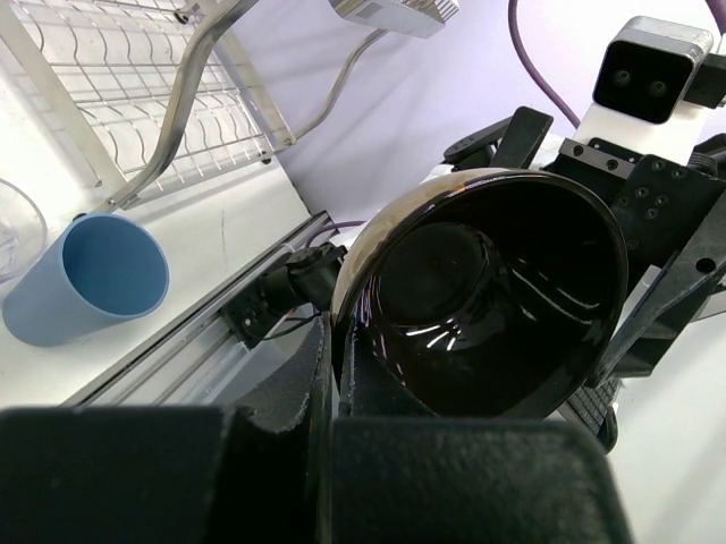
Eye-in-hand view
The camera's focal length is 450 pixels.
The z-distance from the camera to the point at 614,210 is 9 in.
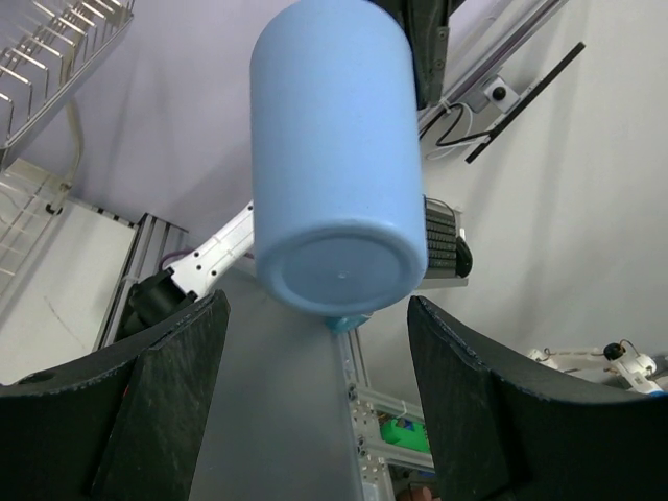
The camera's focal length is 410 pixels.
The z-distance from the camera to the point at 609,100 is 36 in.
